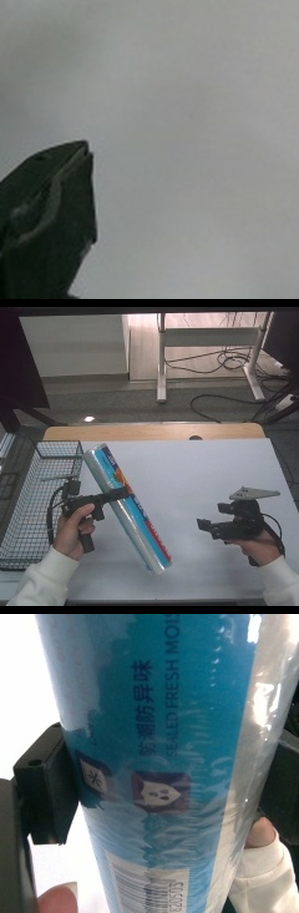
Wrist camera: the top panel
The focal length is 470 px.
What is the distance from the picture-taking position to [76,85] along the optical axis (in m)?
0.305

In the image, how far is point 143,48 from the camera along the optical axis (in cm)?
29.9

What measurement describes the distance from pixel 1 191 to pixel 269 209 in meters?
0.148

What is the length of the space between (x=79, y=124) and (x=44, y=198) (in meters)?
0.204

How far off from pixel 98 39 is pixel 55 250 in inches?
10.04

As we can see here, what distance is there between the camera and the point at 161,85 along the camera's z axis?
275 mm

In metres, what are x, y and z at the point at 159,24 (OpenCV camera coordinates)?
(0.007, -0.080, 0.306)

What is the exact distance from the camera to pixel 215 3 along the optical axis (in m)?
0.296

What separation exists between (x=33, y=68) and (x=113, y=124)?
89 mm

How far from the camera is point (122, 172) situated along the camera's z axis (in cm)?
25.3

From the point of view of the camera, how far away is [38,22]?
35.8 centimetres

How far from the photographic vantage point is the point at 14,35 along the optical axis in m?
0.359

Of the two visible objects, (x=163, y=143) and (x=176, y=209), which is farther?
(x=163, y=143)

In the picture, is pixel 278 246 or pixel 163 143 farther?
pixel 163 143

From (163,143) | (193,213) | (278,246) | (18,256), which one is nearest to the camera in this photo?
(18,256)

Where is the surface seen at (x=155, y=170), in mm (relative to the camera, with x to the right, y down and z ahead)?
(4, 10, 245)

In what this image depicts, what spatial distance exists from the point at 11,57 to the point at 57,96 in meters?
0.063

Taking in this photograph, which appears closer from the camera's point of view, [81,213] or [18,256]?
[18,256]

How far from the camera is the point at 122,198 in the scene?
24.4cm

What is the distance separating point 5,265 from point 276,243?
150 millimetres

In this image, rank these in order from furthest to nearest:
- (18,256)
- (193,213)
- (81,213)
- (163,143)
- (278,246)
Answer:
(163,143) > (193,213) > (278,246) > (81,213) > (18,256)

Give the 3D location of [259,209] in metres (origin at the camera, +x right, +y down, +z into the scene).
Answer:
(0.050, 0.027, 0.209)

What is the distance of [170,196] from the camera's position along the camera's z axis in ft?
0.764
